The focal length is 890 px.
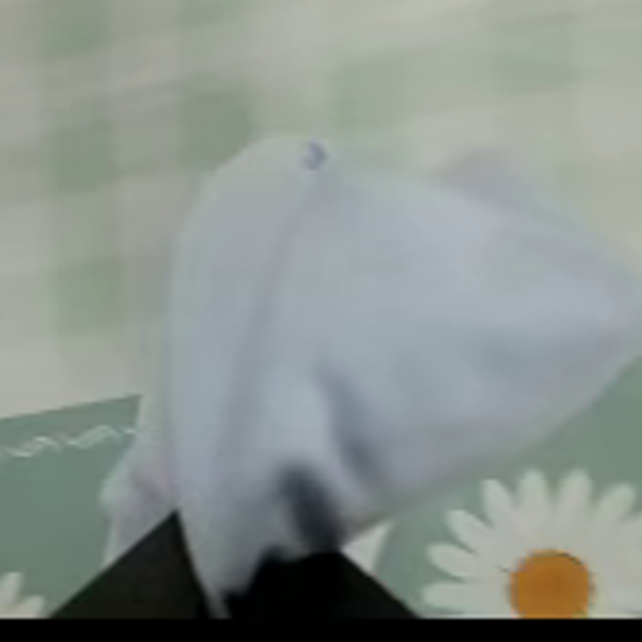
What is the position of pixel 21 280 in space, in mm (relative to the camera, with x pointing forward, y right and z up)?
(495, -172, 24)

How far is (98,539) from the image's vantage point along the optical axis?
47.1cm

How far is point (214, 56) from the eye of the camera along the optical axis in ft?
1.629

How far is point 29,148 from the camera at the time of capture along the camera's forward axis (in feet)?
1.653

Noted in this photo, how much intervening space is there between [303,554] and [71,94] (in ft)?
1.363

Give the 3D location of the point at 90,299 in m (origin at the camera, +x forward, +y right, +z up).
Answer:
(0.486, -0.128, 0.012)

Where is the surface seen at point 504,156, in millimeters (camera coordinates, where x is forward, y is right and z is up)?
(465, 92, 83)

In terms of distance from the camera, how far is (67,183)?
498mm

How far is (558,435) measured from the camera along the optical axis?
0.442 metres

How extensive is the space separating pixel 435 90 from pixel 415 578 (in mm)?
250

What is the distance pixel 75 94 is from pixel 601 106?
28.4 cm

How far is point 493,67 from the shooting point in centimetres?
47.4

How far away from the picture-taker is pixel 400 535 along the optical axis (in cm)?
44.7

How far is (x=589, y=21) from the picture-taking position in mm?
469

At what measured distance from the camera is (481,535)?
442 mm

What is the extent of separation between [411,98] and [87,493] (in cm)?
27.5

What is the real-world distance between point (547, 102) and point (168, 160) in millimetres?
201

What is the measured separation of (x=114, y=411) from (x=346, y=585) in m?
0.355
